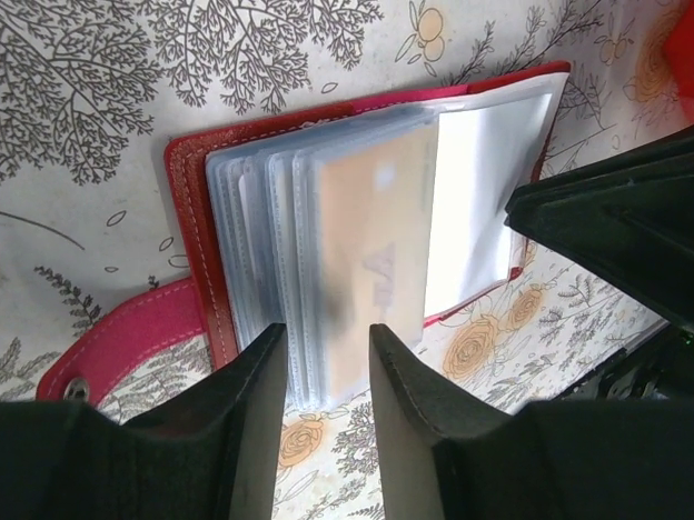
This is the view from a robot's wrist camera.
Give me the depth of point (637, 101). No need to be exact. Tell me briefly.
Close to 10 inches.
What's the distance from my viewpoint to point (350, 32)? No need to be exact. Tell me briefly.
5 inches.
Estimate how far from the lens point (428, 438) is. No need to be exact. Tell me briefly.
About 2 inches.
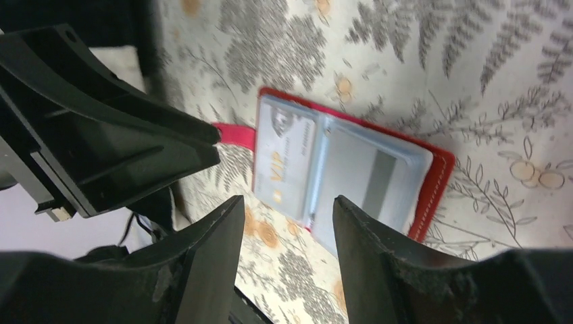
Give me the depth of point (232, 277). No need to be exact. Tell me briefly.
Close to 5 inches.
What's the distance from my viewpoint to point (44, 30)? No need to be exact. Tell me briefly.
7 inches.
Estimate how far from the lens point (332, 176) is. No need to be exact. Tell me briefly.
About 8 inches.
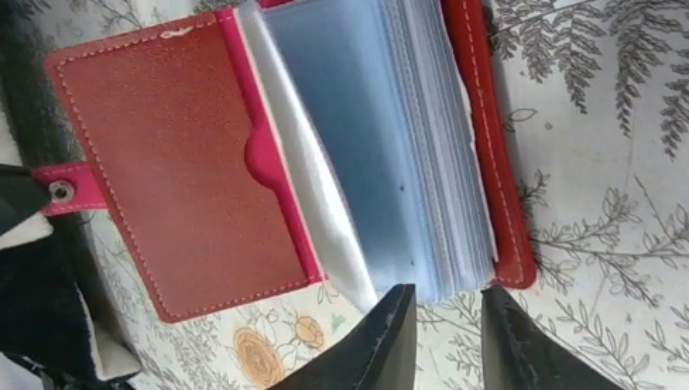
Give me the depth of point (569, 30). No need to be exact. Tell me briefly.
Close to 6 inches.
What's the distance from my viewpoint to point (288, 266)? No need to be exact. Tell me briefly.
9 inches.
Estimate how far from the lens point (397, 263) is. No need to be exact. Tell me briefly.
About 7 inches.
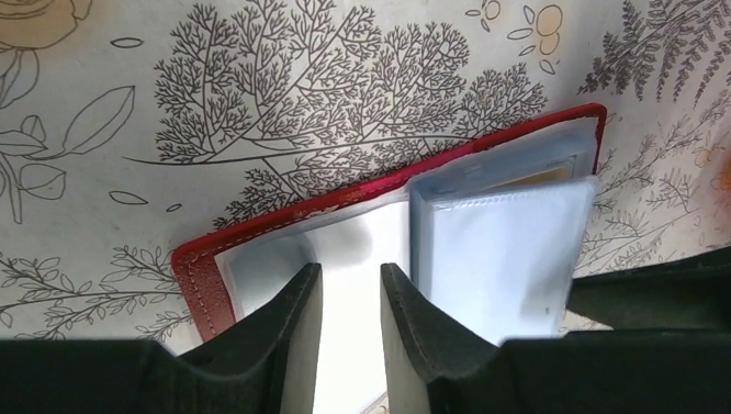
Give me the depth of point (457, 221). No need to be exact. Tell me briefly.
Close to 6 inches.
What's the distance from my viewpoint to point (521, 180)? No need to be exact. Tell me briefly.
6 inches.
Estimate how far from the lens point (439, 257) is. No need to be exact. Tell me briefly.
About 6 inches.
